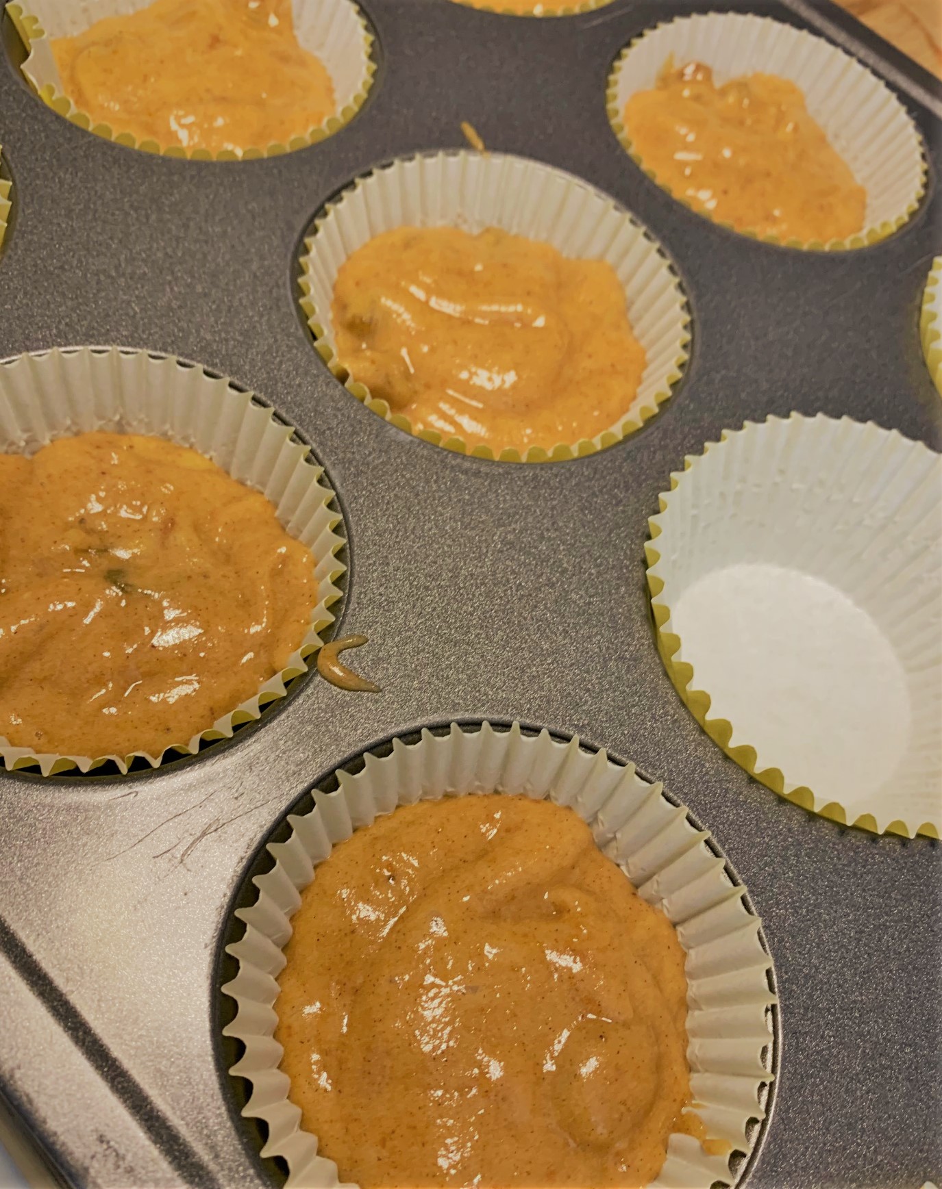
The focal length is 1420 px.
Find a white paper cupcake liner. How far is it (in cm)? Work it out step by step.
Position in the image: (521, 215)
Edges: (329, 208), (689, 319)
Size in pixels = √((689 − 329)² + (319 − 208)²) = 377 px
Real size ≈ 6.8 cm
Depth = focal length × real size / size in pixels = 1420 × 6.8 / 377 = 25.6 cm
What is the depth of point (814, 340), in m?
0.250
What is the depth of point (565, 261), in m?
0.260
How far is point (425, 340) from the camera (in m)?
0.243
